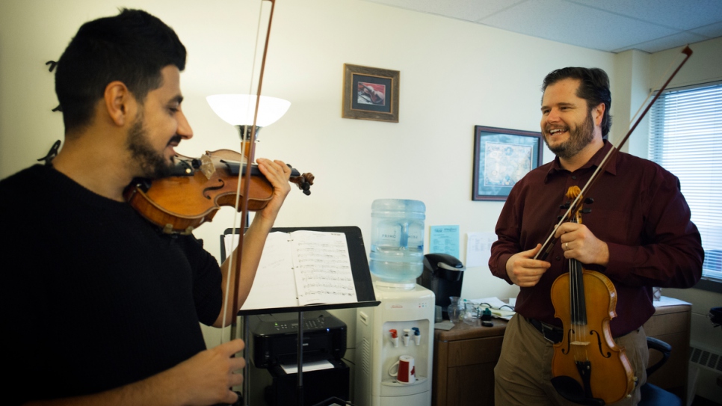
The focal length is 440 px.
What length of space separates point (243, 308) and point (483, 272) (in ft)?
6.68

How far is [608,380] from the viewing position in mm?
1305

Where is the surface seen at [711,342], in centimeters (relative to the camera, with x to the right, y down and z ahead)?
(252, 100, 314)

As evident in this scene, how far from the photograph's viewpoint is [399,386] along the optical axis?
2254mm

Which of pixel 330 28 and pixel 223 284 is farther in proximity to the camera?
pixel 330 28

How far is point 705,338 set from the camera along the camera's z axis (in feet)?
10.4

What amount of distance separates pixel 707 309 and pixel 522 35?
241 cm

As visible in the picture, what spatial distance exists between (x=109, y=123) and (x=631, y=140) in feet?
12.6

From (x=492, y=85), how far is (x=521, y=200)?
1.51m

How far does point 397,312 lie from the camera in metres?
2.27

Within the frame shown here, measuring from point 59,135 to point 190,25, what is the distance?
2.77 ft

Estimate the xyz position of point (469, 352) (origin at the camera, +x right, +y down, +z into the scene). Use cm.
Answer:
(59, 82, 239)

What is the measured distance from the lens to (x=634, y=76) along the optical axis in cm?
350

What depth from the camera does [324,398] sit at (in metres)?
2.12

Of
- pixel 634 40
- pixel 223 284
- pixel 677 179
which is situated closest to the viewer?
pixel 223 284

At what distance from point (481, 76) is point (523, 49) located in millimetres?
444

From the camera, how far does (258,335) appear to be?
2.03 metres

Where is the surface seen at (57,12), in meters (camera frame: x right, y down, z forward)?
(-1.44, -0.91, 2.08)

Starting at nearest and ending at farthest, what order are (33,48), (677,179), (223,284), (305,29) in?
(223,284) → (677,179) → (33,48) → (305,29)

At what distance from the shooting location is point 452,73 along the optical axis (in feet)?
9.77

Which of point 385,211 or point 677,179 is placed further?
point 385,211

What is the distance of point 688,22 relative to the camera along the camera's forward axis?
2891 millimetres

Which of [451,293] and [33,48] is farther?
[451,293]
